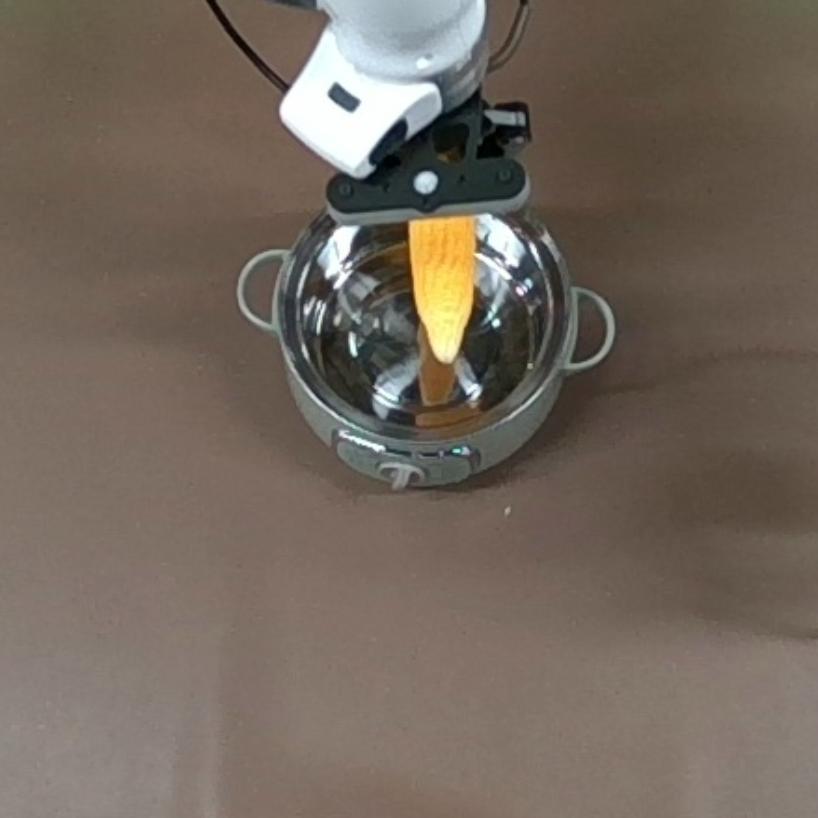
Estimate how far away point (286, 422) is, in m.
1.098
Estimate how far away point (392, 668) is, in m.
1.027
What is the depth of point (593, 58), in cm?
122.2
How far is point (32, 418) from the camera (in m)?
1.107
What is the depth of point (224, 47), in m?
1.237
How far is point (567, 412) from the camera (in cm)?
108.8
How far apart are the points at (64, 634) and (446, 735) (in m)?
0.333
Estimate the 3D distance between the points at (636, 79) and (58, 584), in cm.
72.1
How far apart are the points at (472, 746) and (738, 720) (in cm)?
21.9
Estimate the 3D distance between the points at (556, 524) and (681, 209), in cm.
32.8
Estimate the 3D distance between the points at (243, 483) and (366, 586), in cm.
14.2
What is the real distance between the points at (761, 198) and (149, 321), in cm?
58.8
